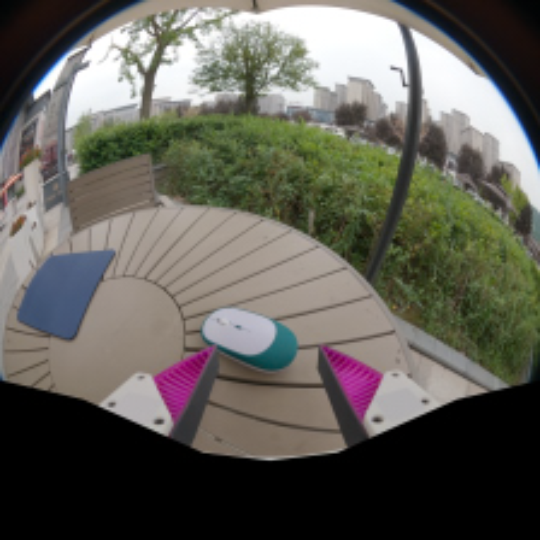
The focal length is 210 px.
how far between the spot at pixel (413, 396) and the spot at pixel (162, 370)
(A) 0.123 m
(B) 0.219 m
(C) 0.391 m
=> (B) 0.219 m
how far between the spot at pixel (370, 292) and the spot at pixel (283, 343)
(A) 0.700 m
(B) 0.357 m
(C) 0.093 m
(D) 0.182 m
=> (D) 0.182 m
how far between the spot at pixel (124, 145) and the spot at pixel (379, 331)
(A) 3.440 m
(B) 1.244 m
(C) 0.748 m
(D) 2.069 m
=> (A) 3.440 m
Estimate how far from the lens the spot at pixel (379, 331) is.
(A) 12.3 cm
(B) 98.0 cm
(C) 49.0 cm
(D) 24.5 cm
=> (D) 24.5 cm
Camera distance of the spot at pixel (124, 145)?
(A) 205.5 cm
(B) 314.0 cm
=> (A) 205.5 cm
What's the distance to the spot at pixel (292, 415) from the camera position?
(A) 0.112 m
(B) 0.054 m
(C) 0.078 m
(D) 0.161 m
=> (D) 0.161 m
